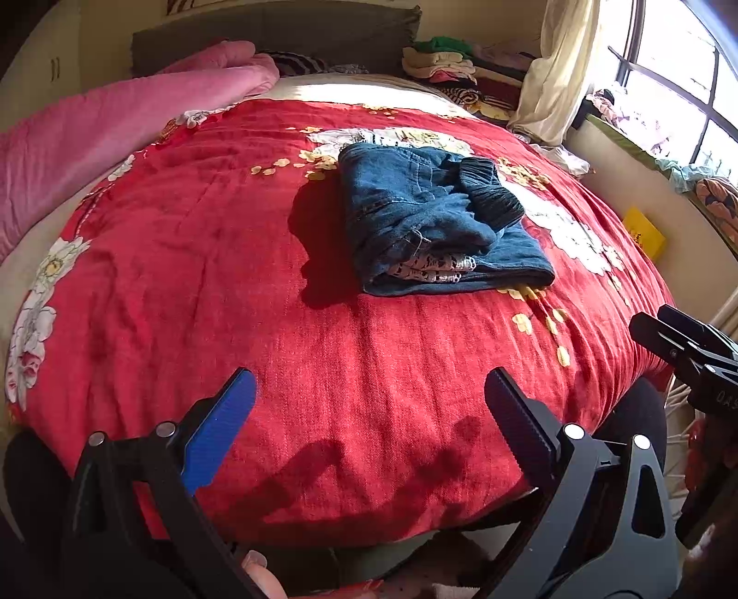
the depth at the bed seen at <184, 277>? [centimeters] Just the number. 18.1
